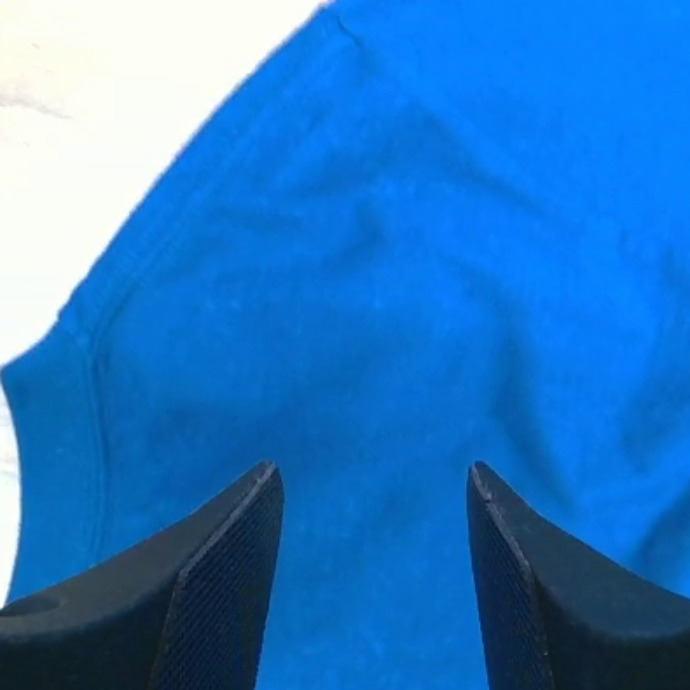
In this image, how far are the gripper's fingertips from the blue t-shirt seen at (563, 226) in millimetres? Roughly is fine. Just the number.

121

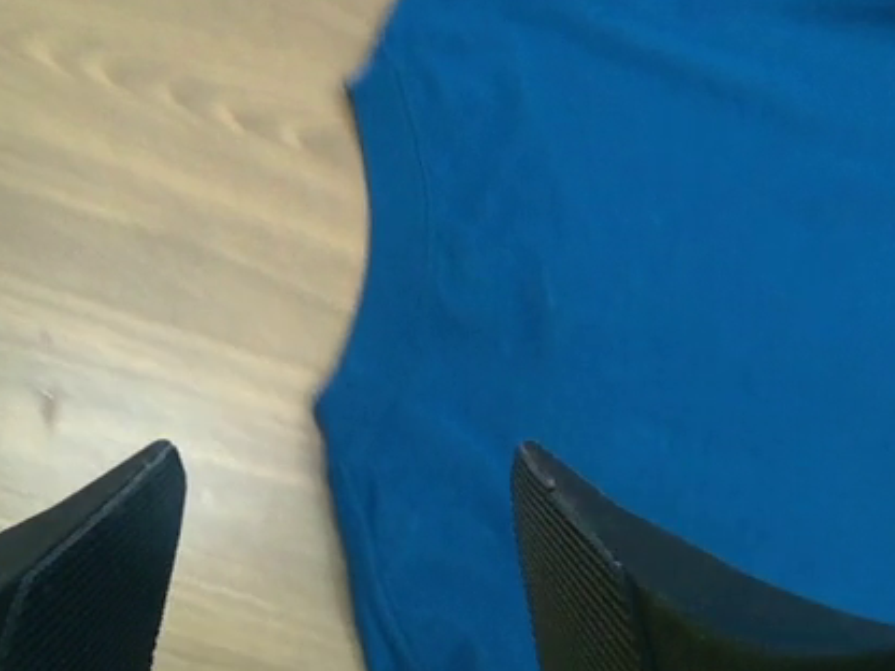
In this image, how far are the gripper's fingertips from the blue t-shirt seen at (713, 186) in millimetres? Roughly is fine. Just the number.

279

